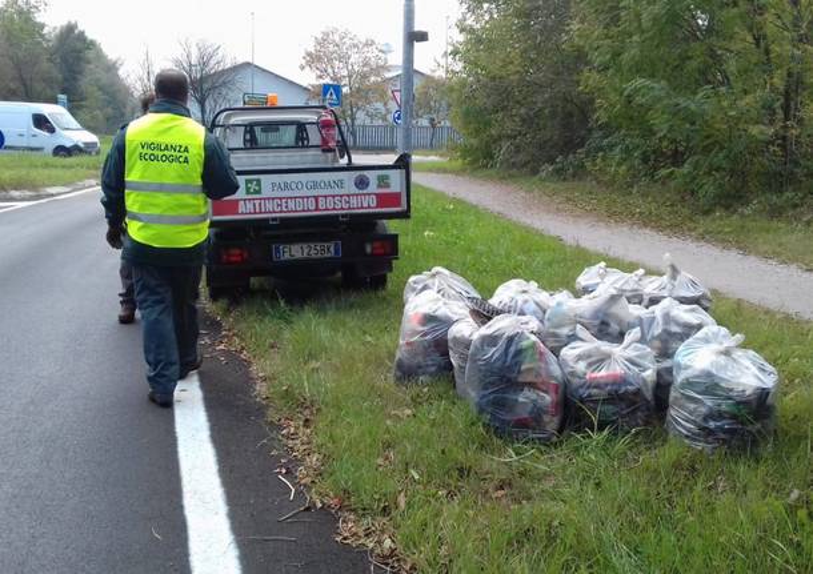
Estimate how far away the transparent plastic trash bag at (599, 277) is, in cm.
652.7
